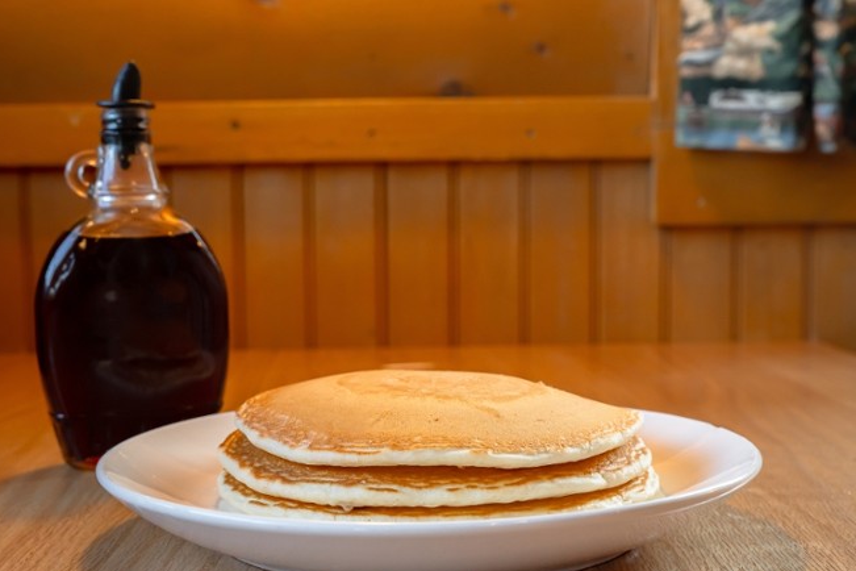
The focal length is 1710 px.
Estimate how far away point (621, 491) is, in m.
0.70
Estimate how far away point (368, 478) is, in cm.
67.6
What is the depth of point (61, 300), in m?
0.91
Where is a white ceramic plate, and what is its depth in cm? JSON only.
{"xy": [418, 549], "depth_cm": 63.7}
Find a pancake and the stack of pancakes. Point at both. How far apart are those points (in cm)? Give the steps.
Pancake: at (439, 515), depth ≈ 67.0 cm
Stack of pancakes: at (431, 449), depth ≈ 67.0 cm
Gap in the image plane ≈ 2.6 cm
Depth gap = 67.0 - 67.0 = 0.0 cm
Total distance = √(gap in the image plane² + depth gap²) = √(2.6² + 0.0²) = 2.6 cm
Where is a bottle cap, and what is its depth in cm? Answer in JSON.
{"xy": [125, 113], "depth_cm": 91.2}
